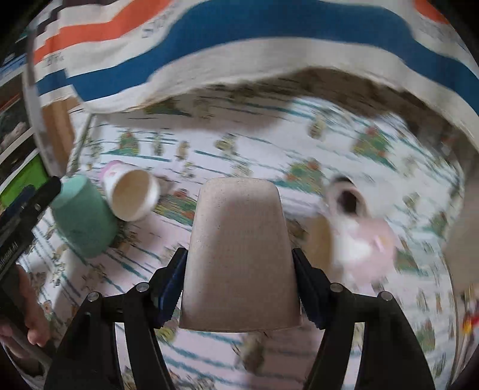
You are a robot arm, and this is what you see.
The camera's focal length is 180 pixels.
The beige speckled cup at (239, 255) has a depth from the camera of 0.092 meters.
The width of the beige speckled cup at (239, 255) is 0.057 meters.
